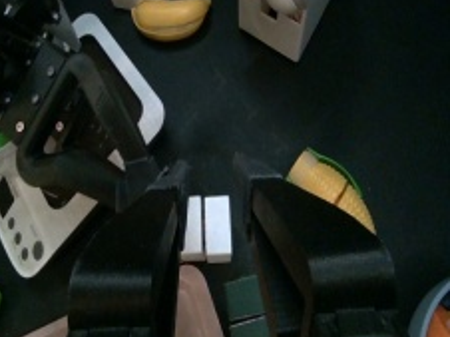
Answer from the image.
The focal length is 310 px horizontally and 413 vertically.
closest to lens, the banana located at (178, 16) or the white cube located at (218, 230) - the white cube
